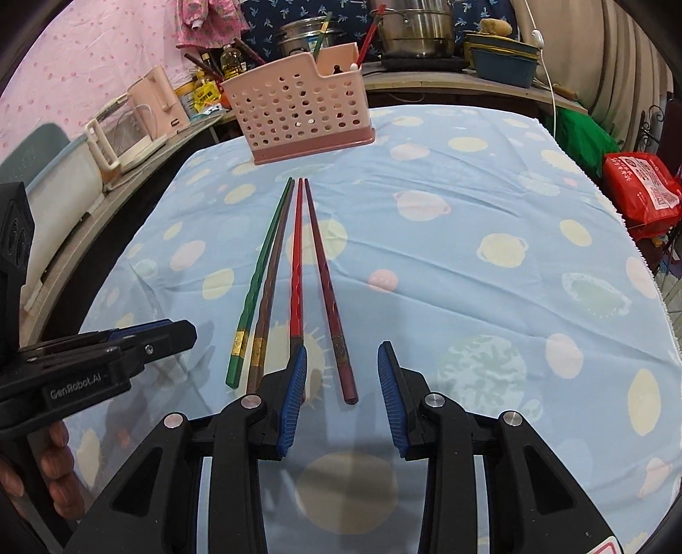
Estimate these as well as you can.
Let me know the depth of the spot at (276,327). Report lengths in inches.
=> 6.7 inches
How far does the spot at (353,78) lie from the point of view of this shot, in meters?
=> 0.247 meters
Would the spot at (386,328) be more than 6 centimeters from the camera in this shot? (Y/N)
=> Y
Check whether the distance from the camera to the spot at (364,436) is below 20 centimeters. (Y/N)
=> Y
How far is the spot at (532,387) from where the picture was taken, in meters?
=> 0.108 meters
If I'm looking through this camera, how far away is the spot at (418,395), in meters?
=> 0.083 meters
